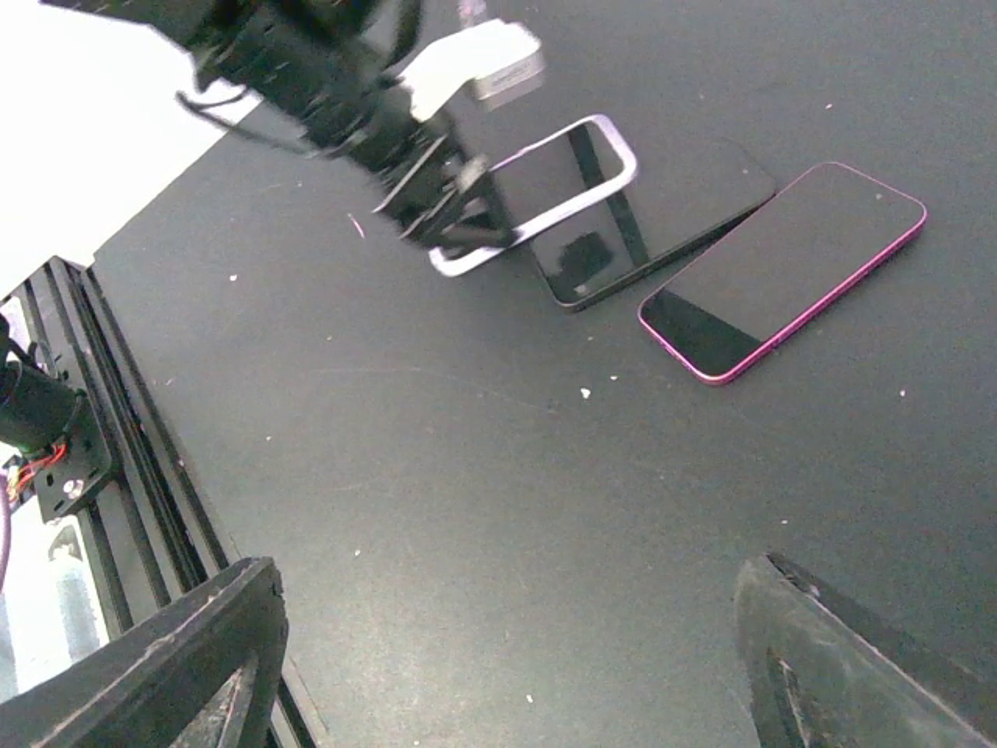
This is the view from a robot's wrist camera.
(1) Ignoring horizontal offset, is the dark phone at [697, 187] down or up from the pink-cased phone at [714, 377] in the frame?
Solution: up
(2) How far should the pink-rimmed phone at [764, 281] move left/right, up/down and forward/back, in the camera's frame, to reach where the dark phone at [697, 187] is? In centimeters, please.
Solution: 2.0 left, then 6.7 up, then 5.0 forward
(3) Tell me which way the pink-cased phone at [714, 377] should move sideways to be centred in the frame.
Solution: left
